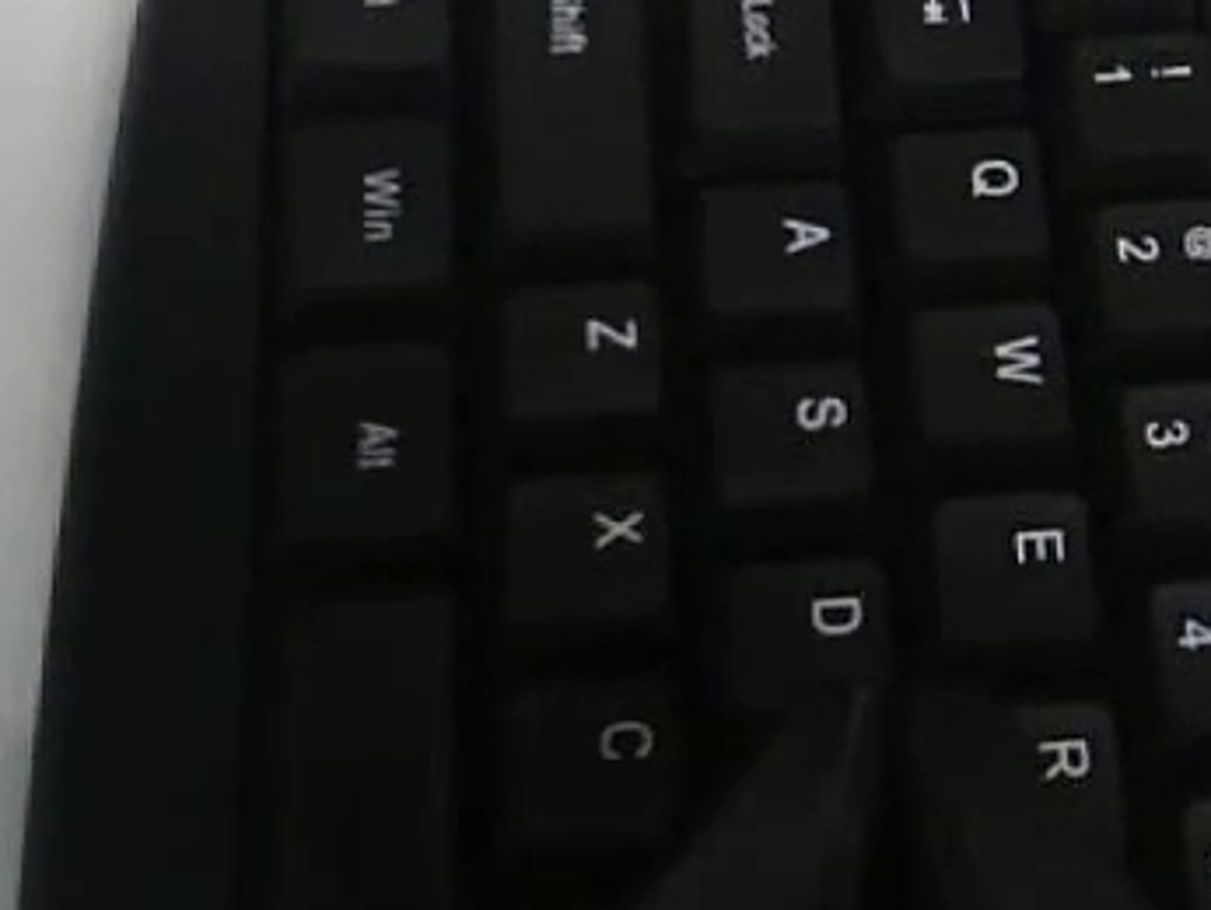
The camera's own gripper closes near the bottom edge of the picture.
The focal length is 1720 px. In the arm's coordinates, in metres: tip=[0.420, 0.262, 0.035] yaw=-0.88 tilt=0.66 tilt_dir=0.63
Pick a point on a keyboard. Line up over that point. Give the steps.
Keyboard: pixel (670, 302)
Spot straight below the gripper: (859, 901)
Offset right in the image ≈ -0.019 m
Offset up in the image ≈ 0.054 m
Image right, in the arm's axes = (cos(yaw), sin(yaw)) = (cos(-0.88), sin(-0.88)) = (0.637, -0.771)
Image up, in the arm's axes = (-sin(yaw), cos(yaw)) = (0.771, 0.637)
Move = offset right × image right + offset up × image up = -0.019 × (0.637, -0.771) + 0.054 × (0.771, 0.637) = (0.030, 0.049) m
New position = tip + move = (0.420, 0.262) + (0.030, 0.049) = (0.450, 0.311) m
Distance to move = √(0.030² + 0.049²) = 0.057 m
Lined up already (within 0.02 m)? 0.057 ≥ 0.02, so no
